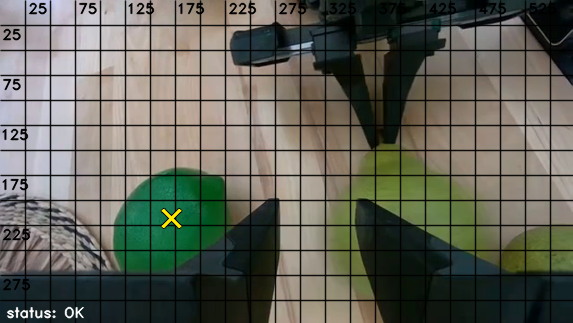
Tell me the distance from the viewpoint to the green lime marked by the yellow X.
roughly 0.173 m

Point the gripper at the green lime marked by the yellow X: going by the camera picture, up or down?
down

